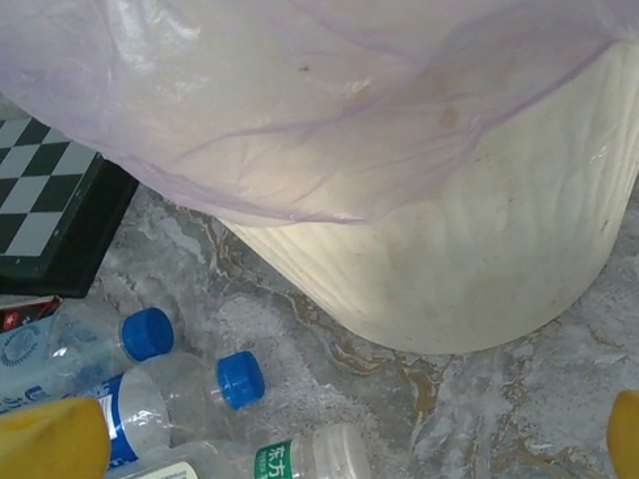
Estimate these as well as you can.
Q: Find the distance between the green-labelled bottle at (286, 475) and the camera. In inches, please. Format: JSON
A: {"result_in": 9.6}
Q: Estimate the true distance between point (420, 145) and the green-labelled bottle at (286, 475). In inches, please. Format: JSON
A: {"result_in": 7.4}
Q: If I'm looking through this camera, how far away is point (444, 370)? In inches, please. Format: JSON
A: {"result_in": 11.3}
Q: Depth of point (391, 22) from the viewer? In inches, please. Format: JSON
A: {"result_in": 3.3}
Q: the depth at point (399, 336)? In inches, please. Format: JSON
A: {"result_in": 10.6}
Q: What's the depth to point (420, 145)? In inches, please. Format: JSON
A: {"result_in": 4.6}
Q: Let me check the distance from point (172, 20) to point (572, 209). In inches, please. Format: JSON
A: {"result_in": 6.1}
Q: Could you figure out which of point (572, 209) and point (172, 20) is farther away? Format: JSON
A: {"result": "point (572, 209)"}
